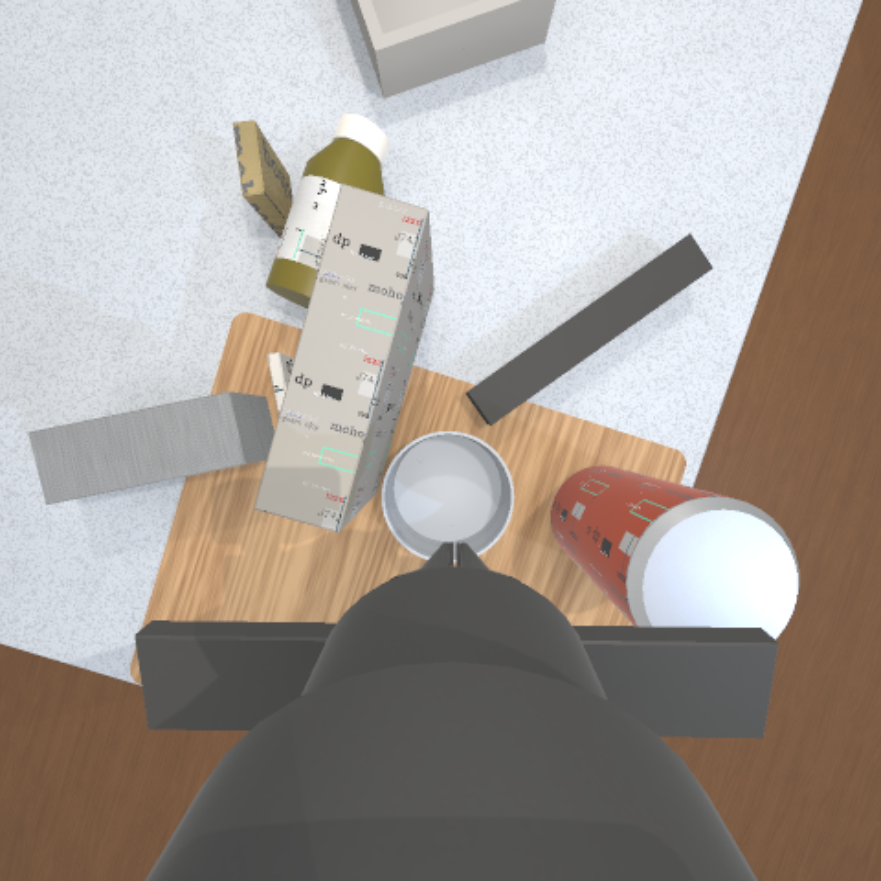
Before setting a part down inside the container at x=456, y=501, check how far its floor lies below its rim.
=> roughly 3.3cm
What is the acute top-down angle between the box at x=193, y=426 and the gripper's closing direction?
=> roughly 12 degrees
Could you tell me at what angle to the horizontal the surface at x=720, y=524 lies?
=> roughly 0 degrees
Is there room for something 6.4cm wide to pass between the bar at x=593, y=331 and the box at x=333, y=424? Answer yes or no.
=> no
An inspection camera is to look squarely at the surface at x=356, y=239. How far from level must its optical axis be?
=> roughly 90 degrees
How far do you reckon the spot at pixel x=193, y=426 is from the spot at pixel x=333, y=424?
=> roughly 10.2cm
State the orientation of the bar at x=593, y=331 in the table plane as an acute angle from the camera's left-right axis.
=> roughly 35 degrees
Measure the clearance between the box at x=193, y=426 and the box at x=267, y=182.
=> roughly 10.1cm
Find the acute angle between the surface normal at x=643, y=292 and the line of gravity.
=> roughly 0 degrees
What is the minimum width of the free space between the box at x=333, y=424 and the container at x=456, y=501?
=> roughly 0.5cm
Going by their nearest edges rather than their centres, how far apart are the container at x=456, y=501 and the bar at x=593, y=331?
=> roughly 1.1cm
